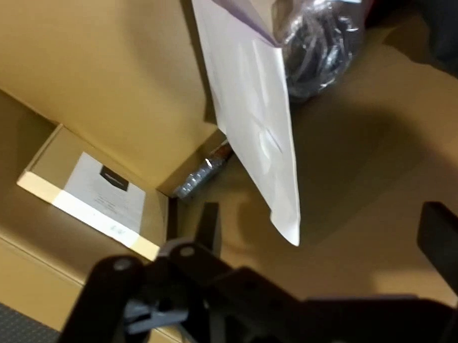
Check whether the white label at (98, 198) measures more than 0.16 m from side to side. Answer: nope
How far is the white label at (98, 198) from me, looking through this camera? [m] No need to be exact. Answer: Maybe 0.56 m.
